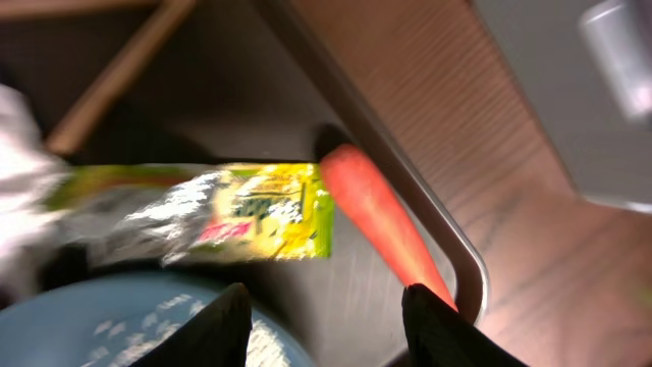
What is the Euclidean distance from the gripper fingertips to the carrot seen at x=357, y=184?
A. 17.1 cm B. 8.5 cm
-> B
